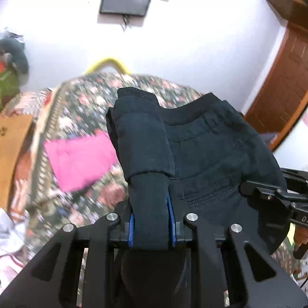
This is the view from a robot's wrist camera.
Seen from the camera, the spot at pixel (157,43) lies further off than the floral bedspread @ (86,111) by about 58 centimetres.
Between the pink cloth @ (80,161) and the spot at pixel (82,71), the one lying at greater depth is the spot at pixel (82,71).
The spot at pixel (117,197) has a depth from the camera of 30 centimetres.
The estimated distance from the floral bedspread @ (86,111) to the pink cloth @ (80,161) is 23 centimetres.
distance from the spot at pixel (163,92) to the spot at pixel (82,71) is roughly 100 centimetres
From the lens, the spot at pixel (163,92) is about 63 centimetres away.
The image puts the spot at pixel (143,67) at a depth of 125 centimetres.
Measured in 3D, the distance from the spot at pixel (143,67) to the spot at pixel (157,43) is 28 centimetres.
